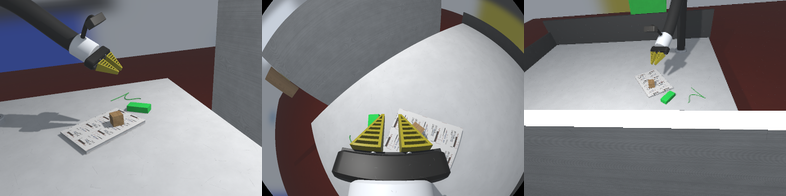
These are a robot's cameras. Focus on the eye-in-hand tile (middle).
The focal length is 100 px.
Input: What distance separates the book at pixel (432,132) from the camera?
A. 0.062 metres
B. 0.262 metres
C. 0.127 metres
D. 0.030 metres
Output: B
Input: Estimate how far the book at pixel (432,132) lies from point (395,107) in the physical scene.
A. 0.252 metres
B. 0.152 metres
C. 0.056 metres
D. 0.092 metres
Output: B
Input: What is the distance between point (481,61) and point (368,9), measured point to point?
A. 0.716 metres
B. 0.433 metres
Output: A
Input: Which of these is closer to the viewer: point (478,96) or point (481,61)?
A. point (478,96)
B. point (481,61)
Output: A
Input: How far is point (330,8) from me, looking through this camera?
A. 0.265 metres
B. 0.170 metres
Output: A
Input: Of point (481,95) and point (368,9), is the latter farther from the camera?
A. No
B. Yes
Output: B
